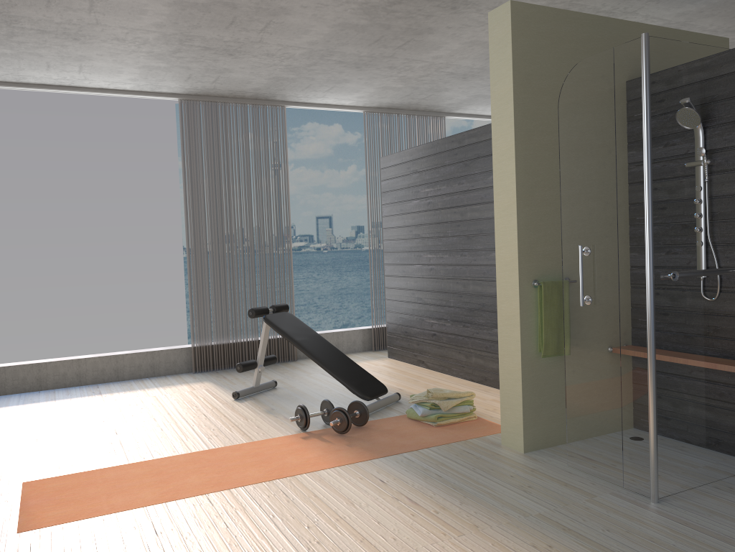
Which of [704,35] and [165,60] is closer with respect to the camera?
[704,35]

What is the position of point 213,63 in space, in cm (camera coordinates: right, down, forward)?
(-128, -176, 527)

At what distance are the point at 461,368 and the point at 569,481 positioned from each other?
2.50 meters

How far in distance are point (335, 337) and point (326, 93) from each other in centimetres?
264

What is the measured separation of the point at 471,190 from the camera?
5.37m

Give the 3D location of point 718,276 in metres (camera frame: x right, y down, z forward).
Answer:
(1.66, 0.00, 3.01)

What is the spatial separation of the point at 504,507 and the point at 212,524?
131 cm

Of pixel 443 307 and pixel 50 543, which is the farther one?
pixel 443 307

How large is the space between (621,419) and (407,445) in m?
1.30

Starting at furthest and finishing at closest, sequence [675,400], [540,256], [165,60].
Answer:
[165,60]
[540,256]
[675,400]

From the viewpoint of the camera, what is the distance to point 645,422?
9.42 feet

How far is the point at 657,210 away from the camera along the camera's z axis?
2.81 m

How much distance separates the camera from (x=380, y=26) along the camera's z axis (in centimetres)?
454

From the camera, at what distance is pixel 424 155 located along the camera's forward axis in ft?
19.6

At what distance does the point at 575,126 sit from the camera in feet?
10.3

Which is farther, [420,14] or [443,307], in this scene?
[443,307]

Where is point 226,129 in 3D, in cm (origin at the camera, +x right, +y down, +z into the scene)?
(-144, -149, 649)

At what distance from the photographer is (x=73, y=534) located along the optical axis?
2.78 meters

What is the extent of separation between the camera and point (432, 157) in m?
5.86

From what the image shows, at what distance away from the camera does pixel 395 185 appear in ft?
21.3

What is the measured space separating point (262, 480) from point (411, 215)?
11.5 feet

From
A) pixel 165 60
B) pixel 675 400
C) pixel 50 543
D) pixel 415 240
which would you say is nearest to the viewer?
pixel 50 543

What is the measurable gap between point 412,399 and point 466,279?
4.89 ft
